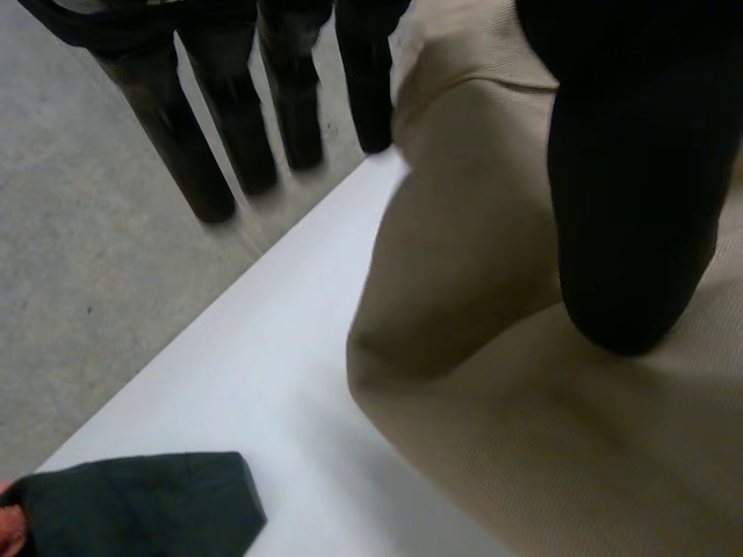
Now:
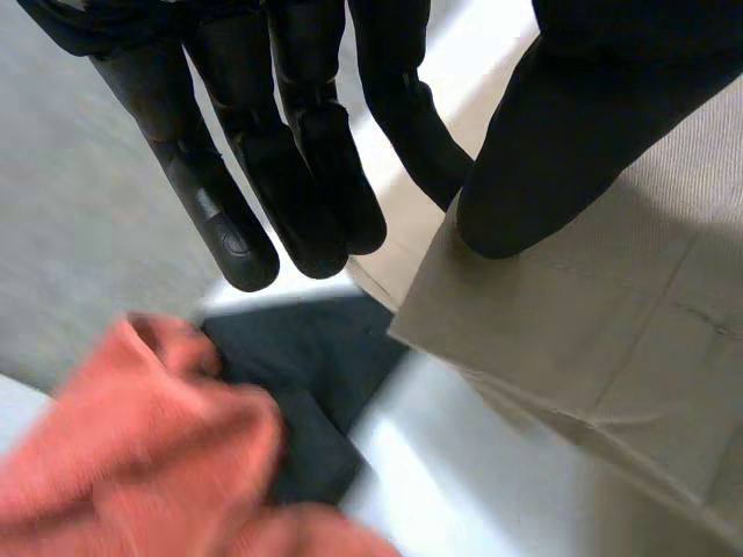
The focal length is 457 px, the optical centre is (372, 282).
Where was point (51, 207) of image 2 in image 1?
out of view
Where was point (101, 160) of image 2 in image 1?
out of view
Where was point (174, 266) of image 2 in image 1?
[35, 402]
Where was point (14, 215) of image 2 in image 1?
out of view
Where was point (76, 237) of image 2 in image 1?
out of view
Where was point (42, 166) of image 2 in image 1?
out of view
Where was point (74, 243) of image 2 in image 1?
out of view
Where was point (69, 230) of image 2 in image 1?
out of view
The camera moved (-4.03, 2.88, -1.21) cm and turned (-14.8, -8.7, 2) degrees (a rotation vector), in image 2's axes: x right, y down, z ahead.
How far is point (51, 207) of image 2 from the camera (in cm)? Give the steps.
Same point in image 1: out of view, so can't triangulate
Depth by eye ≈ 55.5 cm
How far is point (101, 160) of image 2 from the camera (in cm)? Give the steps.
Same point in image 1: out of view, so can't triangulate
Depth by eye ≈ 56.1 cm
